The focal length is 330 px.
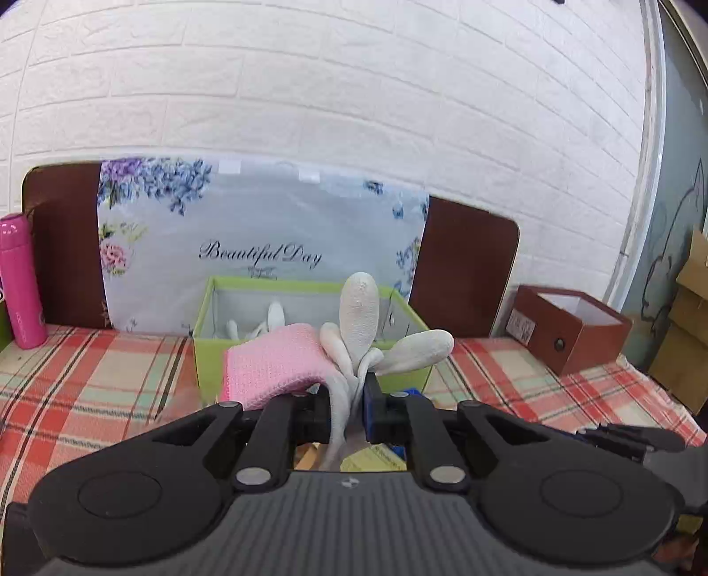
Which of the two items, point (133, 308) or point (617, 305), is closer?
point (133, 308)

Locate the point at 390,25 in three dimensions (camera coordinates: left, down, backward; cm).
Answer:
(-6.1, -39.8, -35.2)

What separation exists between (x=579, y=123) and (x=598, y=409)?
1.861 ft

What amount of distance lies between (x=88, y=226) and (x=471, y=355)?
0.62 metres

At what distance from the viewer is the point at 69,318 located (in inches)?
14.96

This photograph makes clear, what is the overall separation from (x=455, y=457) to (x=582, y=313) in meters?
0.84

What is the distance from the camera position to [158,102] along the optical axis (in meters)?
0.32

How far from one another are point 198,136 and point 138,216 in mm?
131

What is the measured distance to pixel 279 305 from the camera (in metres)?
0.46

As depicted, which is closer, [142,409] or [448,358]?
[142,409]

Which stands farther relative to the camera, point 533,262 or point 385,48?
point 533,262

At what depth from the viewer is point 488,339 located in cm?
59.8

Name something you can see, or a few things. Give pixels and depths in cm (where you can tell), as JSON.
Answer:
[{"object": "white glove", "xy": [359, 310], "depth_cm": 13.1}, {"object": "green box", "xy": [202, 354], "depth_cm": 30.2}, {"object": "pink cloth", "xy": [274, 363]}]

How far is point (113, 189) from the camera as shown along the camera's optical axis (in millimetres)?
334

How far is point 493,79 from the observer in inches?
16.56

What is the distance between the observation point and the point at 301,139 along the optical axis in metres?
0.40

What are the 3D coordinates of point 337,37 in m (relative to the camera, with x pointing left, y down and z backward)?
(0.015, -0.361, -0.347)

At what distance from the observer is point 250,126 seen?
37.7 cm
